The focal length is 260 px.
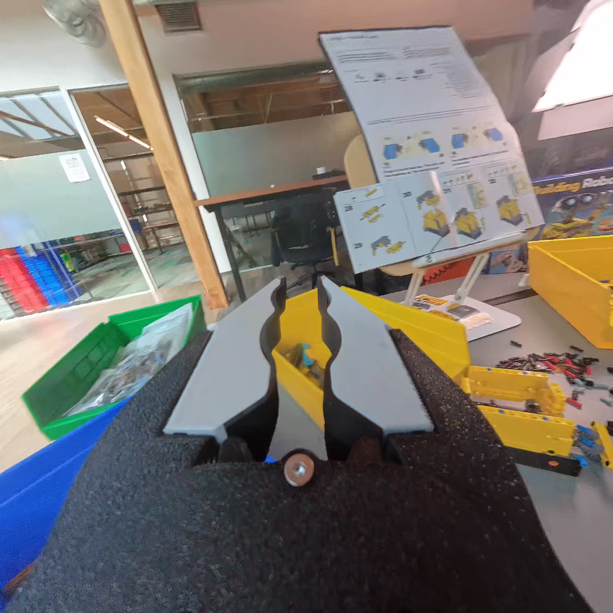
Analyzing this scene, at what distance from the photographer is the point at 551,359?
0.384 metres

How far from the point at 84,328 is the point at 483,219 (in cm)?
368.5

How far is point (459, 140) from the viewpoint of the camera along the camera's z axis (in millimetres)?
444

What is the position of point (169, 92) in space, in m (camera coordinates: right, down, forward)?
(-1.592, -2.484, 2.980)

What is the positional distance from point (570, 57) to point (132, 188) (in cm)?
506.1

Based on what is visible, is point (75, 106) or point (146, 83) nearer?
point (146, 83)

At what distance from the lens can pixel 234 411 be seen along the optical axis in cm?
6.7

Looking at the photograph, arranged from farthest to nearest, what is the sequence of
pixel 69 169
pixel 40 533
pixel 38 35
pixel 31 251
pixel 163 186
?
pixel 163 186 → pixel 31 251 → pixel 69 169 → pixel 38 35 → pixel 40 533

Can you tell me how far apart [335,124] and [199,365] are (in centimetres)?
416.4

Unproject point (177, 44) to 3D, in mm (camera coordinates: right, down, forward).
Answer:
(-1408, -2867, 2811)

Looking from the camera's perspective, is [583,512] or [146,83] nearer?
[583,512]

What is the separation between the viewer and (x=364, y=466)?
0.174 feet

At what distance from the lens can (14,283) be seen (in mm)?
3590

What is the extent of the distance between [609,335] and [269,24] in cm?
407.6

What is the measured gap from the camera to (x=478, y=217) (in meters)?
0.431

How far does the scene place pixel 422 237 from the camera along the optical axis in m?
0.400

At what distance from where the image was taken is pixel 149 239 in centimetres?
478.7
